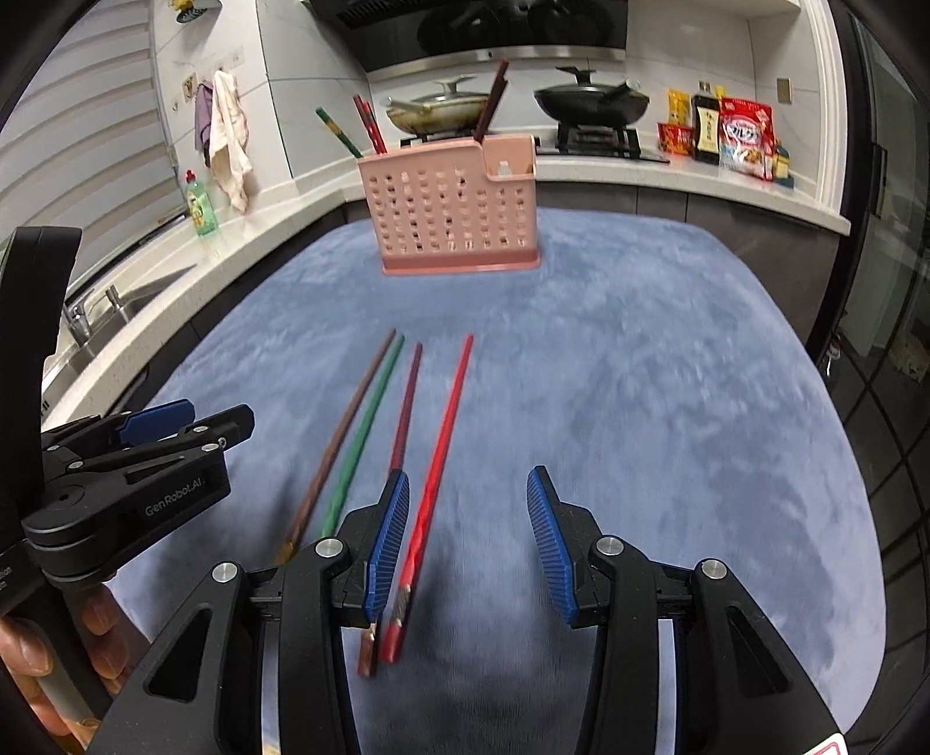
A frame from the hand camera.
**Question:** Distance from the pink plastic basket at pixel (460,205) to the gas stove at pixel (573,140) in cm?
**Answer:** 75.1

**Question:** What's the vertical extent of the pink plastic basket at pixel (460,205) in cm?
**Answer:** 13.6

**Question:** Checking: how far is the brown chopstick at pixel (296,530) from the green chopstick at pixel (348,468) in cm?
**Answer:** 5.0

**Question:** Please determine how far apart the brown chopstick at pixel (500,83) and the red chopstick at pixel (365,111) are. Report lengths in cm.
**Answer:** 18.1

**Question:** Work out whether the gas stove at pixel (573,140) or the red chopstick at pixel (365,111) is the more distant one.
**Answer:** gas stove

